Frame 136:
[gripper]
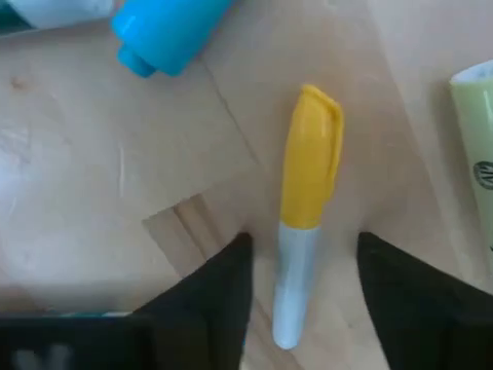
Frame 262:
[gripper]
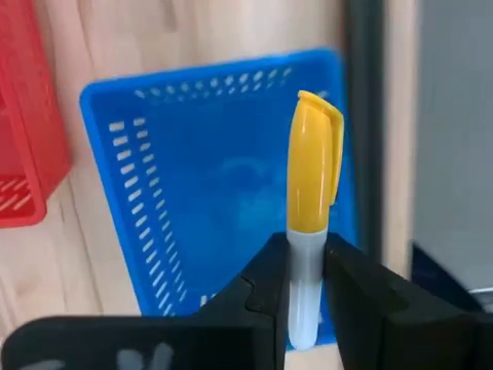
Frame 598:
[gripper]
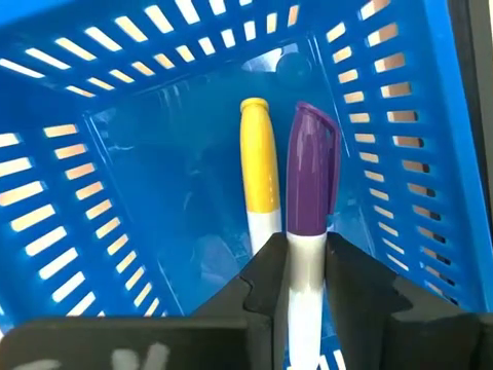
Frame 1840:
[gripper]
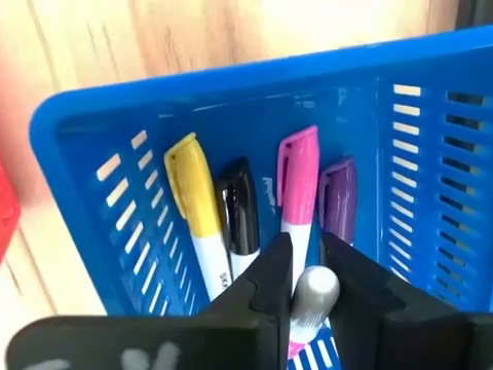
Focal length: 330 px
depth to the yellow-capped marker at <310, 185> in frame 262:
8.8 cm
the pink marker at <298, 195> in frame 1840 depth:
12.7 cm
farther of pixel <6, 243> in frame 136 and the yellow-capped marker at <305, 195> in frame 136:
pixel <6, 243> in frame 136
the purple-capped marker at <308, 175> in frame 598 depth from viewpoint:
9.6 cm
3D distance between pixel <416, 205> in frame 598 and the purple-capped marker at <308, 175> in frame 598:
3.5 cm
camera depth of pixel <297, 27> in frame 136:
8.1 cm
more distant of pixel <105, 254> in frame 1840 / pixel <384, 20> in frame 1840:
pixel <384, 20> in frame 1840
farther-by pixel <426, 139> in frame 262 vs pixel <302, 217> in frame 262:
94.8 cm
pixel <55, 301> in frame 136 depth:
12.0 cm
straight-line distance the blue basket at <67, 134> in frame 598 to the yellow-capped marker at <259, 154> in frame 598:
6.4 cm
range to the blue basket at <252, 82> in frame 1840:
6.4 cm
